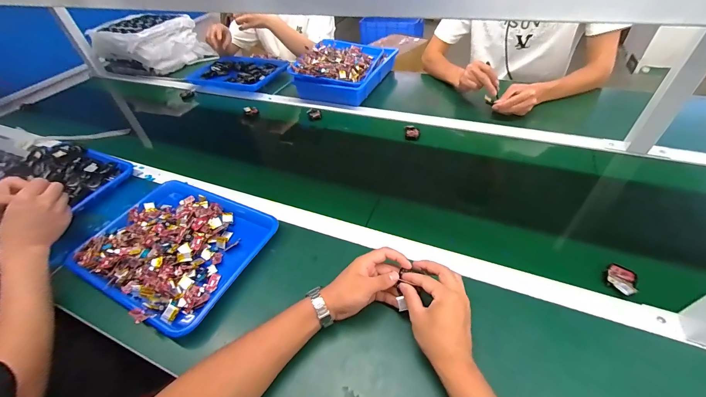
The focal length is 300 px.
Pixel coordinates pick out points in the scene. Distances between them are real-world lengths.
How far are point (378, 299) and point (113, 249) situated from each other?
0.488 meters

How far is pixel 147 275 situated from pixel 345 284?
0.341 m

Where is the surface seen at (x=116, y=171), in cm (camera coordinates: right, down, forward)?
(-57.8, -6.6, 73.5)

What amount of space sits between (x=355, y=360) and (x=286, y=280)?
198 millimetres

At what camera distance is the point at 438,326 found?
36.1cm

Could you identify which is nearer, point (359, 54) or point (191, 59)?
point (359, 54)

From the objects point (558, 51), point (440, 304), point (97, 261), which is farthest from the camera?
point (558, 51)

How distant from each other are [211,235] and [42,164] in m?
0.544

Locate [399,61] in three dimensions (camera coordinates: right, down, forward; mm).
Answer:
(357, -1060, 2326)

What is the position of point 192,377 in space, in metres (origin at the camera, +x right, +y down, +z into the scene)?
(-0.192, 0.214, 0.359)

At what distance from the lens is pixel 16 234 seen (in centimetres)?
47.5

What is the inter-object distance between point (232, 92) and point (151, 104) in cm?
66.8

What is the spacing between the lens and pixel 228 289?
484 mm

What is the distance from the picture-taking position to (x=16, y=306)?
46.1 cm

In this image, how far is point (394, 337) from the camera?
42.9cm

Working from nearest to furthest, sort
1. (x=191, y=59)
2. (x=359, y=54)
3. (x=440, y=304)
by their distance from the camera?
1. (x=440, y=304)
2. (x=359, y=54)
3. (x=191, y=59)

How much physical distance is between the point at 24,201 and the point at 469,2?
0.694 m

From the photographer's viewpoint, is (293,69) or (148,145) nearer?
(293,69)

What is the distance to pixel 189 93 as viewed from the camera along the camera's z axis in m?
1.041

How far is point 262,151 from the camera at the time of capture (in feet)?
7.321

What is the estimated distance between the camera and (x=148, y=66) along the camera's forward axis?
1128mm

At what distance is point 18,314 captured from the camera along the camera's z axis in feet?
1.499

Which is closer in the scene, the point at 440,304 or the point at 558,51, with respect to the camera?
the point at 440,304
